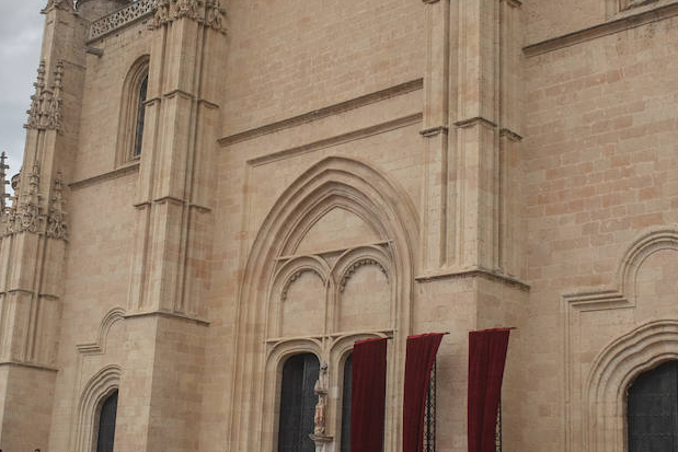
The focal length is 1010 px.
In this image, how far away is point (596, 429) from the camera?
15412 mm

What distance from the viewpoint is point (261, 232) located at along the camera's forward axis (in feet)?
67.5

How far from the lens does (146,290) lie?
67.6 ft

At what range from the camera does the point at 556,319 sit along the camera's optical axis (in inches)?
639

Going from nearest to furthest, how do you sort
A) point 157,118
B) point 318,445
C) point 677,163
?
1. point 677,163
2. point 318,445
3. point 157,118

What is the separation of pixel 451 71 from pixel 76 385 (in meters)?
12.3

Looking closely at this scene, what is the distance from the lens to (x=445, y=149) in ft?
55.1

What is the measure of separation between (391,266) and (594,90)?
461 centimetres

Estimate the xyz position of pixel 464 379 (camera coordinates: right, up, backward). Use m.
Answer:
(1.87, -2.31, -15.42)

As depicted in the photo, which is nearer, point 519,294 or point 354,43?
point 519,294

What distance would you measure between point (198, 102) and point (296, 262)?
444cm

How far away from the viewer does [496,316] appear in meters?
15.9

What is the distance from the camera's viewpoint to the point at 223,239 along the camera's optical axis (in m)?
21.3

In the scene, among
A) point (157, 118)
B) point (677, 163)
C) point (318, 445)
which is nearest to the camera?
point (677, 163)

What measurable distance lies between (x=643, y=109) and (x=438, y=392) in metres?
5.38

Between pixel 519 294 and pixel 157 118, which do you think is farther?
pixel 157 118

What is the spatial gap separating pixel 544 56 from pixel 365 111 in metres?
3.58

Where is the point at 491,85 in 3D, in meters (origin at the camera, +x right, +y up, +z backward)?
(2.46, 2.29, -16.81)

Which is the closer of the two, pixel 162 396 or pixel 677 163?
pixel 677 163

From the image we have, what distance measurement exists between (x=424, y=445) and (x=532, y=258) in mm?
3498

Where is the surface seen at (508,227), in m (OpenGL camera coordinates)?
(2.70, -0.02, -16.53)

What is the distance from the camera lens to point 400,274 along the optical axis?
1806cm

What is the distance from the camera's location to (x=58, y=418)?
24.1 metres
